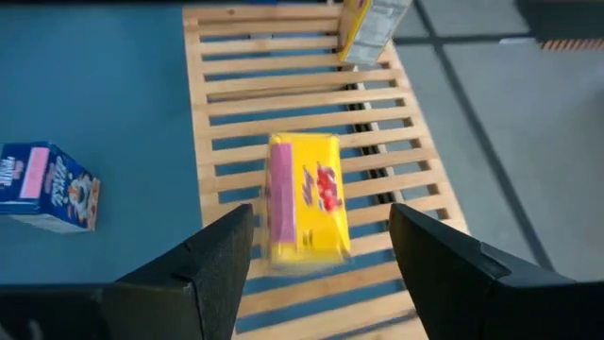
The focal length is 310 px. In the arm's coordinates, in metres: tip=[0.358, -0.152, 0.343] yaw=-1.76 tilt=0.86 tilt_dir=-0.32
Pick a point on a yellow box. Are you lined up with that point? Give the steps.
Yellow box: at (309, 239)
Going straight down, the gripper lands at: (302, 254)
Gap right in the image ~ 0.004 m
Gap up in the image ~ 0.008 m
Image right, in the arm's axes = (cos(yaw), sin(yaw)) = (cos(-1.76), sin(-1.76)) = (-0.188, -0.982)
Image up, in the arm's axes = (-sin(yaw), cos(yaw)) = (0.982, -0.188)
Move = gap right * image right + gap up * image up = 0.004 * (-0.188, -0.982) + 0.008 * (0.982, -0.188) = (0.007, -0.005) m
Goal = tip + move = (0.358, -0.152) + (0.007, -0.005) = (0.365, -0.157) m
Length of the move = sqrt(0.007**2 + (-0.005)**2) = 0.009 m
Lined up (within 0.02 m)? 0.009 < 0.02, so yes
